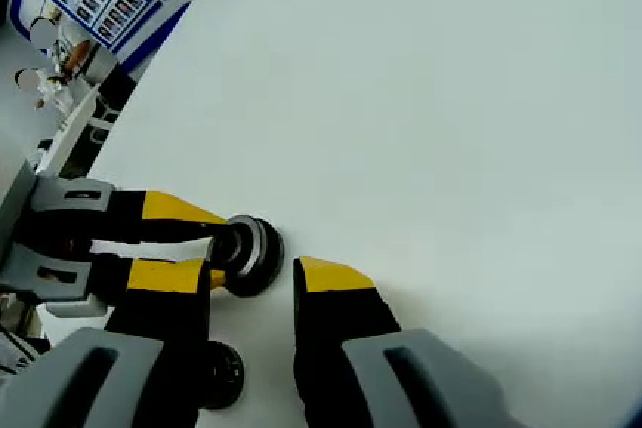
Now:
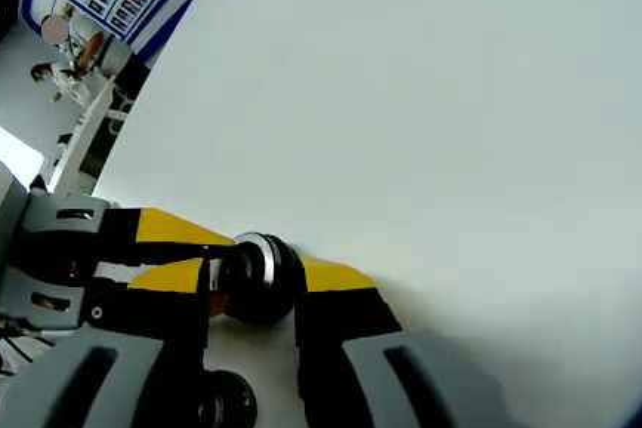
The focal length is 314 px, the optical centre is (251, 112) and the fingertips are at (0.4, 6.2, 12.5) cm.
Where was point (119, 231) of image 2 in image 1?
[125, 210]
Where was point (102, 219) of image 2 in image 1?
[110, 200]
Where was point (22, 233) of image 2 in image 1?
[30, 211]
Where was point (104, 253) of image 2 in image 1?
[110, 231]
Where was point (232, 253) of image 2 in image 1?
[226, 232]
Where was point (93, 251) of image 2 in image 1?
[100, 228]
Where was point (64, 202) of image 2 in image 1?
[71, 184]
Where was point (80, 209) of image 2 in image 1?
[87, 190]
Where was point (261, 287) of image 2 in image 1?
[249, 262]
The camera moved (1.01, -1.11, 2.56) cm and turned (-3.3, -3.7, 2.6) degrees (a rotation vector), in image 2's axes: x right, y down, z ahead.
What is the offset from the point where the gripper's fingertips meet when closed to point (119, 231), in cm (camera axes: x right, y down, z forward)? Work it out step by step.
In image 1: (125, 210)
Lens distortion: too large to triangulate
Depth ≈ 13.6 cm
Right of the camera ≈ -6.5 cm
Down from the camera ≈ 5.8 cm
Offset = (right, down, depth) - fingertips = (-6.5, 5.8, 13.6) - (0.4, 6.2, 12.5) = (-6.9, -0.4, 1.1) cm
If I closed now, would that point be between the fingertips? no
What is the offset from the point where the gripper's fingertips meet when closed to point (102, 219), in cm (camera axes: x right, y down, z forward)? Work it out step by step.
In image 1: (110, 200)
Lens distortion: too large to triangulate
Depth ≈ 14.2 cm
Right of the camera ≈ -7.7 cm
Down from the camera ≈ 5.5 cm
Offset = (right, down, depth) - fingertips = (-7.7, 5.5, 14.2) - (0.4, 6.2, 12.5) = (-8.1, -0.7, 1.7) cm
If I closed now, would that point be between the fingertips? no
